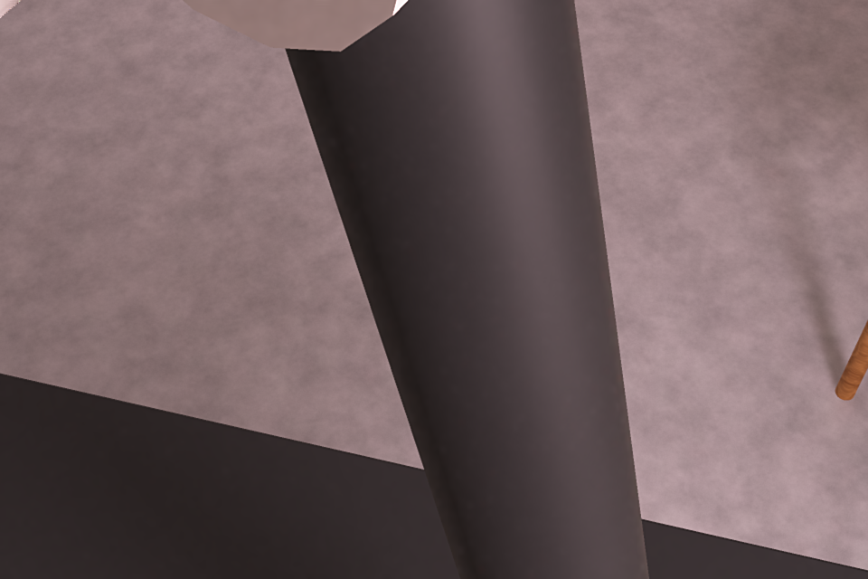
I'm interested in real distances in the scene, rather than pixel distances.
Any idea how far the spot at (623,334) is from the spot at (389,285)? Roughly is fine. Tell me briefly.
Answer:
It comes to 68 in.
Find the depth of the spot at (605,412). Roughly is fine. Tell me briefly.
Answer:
The camera is 13 in from the spot at (605,412).
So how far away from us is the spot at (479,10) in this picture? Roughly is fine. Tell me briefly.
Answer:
9 in from the camera.
